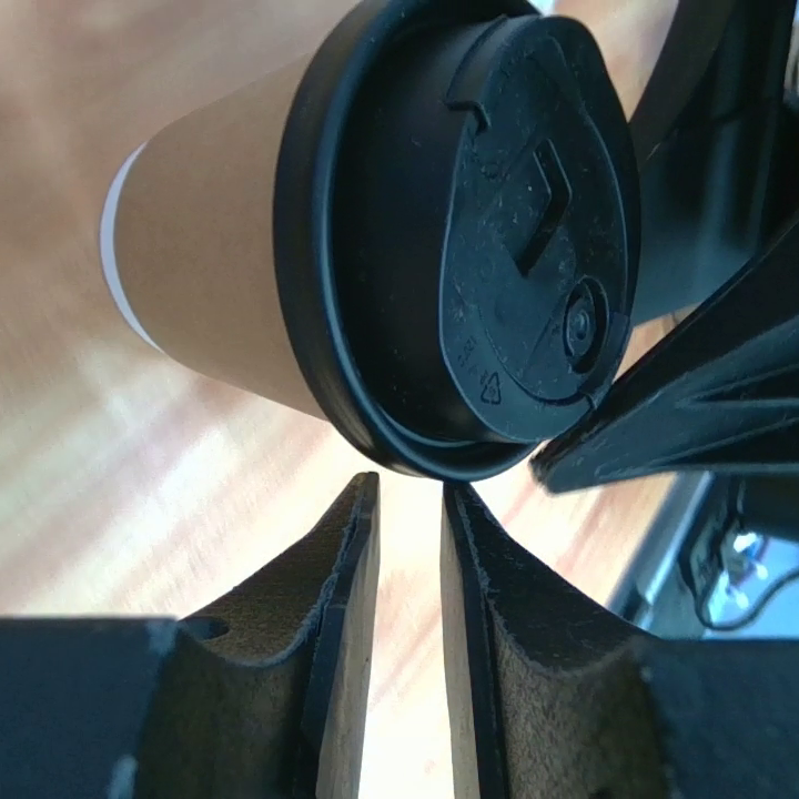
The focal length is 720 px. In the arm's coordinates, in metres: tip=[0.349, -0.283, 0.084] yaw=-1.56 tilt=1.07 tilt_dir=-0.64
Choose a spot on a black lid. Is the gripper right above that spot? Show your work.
Black lid: at (461, 279)
Where the gripper would land: (208, 454)
Gap right in the image ≈ -0.027 m, after correcting for the viewing angle (in raw pixels, the point is right of the landing spot)
Gap up in the image ≈ 0.041 m
Image right, in the arm's axes = (cos(yaw), sin(yaw)) = (cos(-1.56), sin(-1.56)) = (0.011, -1.000)
Image up, in the arm's axes = (-sin(yaw), cos(yaw)) = (1.000, 0.011)
Move = gap right · image right + gap up · image up = -0.027 · (0.011, -1.000) + 0.041 · (1.000, 0.011) = (0.041, 0.027) m
New position = tip + move = (0.349, -0.283) + (0.041, 0.027) = (0.390, -0.256) m
Length of the move = √(0.041² + 0.027²) = 0.049 m
Lined up (within 0.02 m)? 0.049 ≥ 0.02, so no
